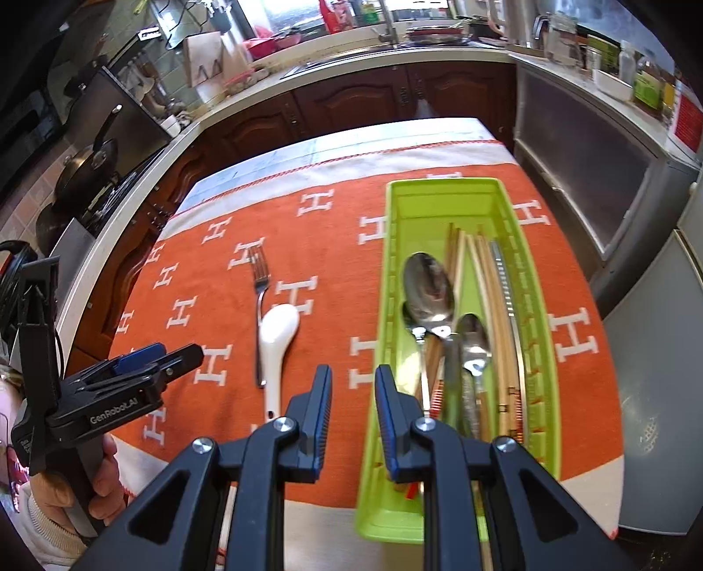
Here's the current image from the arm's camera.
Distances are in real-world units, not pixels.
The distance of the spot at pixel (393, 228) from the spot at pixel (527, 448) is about 0.213 m.
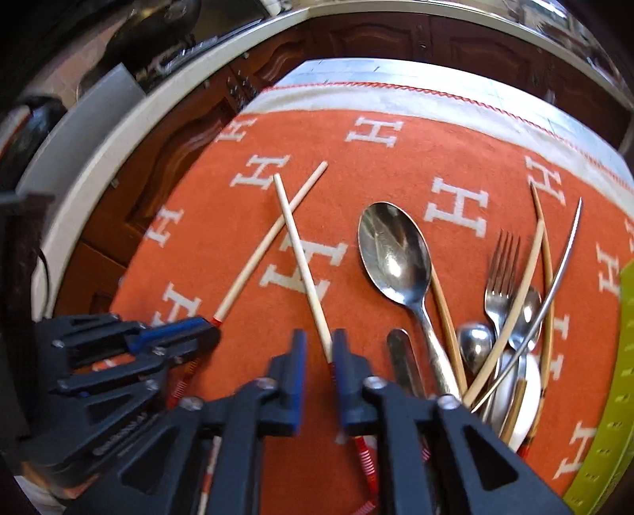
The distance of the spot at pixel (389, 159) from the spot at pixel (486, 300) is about 0.131 m.
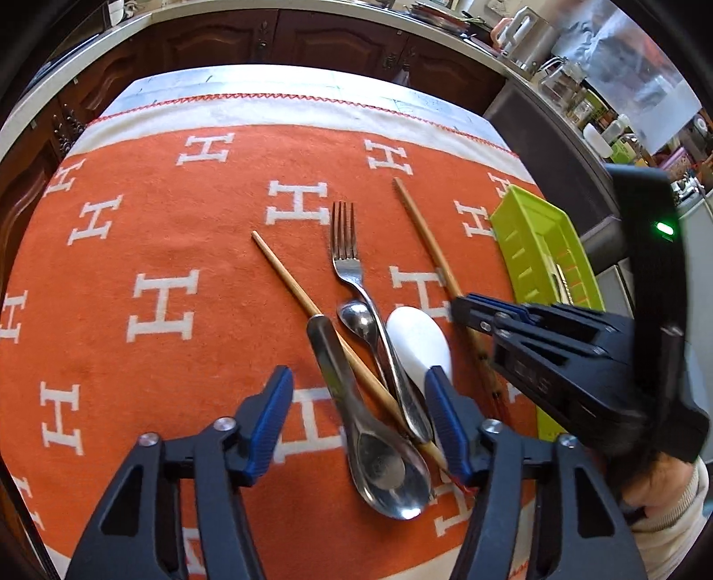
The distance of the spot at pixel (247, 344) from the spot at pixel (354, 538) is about 0.131 m.
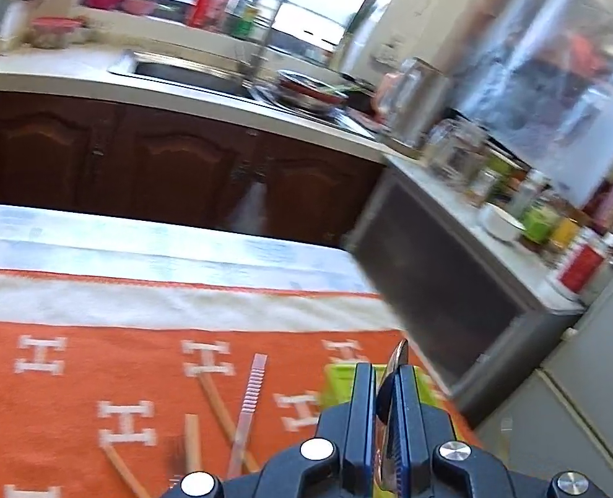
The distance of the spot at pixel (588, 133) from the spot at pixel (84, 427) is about 1.120 m.
